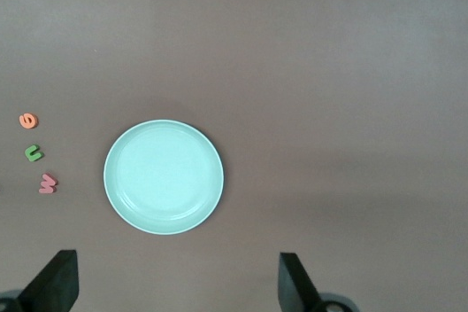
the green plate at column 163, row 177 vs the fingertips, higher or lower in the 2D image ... Higher.
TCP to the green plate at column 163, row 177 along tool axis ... 42.0cm.
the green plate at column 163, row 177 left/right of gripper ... Left.
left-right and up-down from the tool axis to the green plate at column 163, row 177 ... Left 5.5cm, down 6.2cm.
